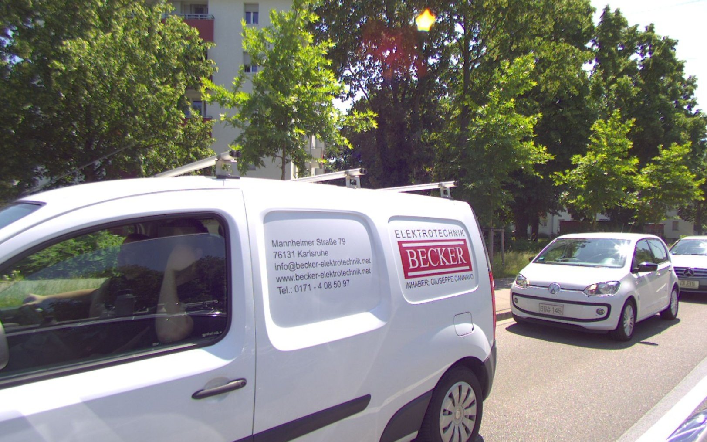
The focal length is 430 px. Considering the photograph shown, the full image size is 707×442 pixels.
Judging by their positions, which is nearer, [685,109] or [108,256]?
[108,256]

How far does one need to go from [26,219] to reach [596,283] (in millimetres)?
6730

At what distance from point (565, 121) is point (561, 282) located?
20.7m

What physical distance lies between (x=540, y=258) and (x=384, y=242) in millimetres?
5780

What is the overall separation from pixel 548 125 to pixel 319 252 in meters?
26.3

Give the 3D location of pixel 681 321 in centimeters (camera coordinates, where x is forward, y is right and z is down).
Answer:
(746, 542, 161)

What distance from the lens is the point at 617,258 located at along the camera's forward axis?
7390 millimetres

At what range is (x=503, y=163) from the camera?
41.6ft

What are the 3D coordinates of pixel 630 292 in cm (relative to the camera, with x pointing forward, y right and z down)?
(617, 380, 96)

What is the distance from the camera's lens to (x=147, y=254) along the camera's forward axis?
1664 mm

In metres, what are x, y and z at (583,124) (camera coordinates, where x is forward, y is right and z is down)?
(24.38, 12.42, -5.01)

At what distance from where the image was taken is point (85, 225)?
1.56 meters

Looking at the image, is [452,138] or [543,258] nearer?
[543,258]

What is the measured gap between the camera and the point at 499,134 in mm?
13524

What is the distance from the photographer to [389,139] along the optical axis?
54.3 feet

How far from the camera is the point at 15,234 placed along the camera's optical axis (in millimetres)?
1405

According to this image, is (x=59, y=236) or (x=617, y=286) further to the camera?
(x=617, y=286)

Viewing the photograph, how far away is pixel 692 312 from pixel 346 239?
871cm

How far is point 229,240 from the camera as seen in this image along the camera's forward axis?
190cm

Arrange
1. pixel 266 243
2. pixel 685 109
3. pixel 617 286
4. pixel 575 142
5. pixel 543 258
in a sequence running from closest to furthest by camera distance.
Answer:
1. pixel 266 243
2. pixel 617 286
3. pixel 543 258
4. pixel 575 142
5. pixel 685 109

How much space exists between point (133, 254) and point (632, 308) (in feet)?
21.7

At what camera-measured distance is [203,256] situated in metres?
1.93

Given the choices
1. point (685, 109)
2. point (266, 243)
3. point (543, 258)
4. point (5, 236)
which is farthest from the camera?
point (685, 109)
